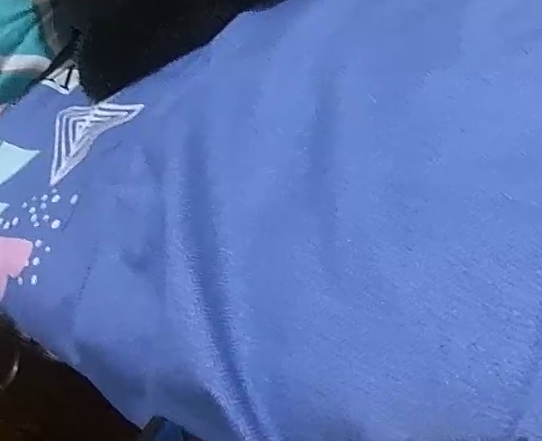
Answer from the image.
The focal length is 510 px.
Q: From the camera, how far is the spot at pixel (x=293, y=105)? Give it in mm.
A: 282 mm
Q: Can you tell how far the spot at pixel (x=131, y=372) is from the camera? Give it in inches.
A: 9.3 in
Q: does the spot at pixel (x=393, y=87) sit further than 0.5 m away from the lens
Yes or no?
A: no
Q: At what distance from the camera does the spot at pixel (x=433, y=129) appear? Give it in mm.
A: 230 mm
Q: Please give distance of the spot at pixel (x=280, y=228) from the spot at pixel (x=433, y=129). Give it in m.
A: 0.085 m
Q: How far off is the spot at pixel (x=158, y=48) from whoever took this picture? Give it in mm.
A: 372 mm
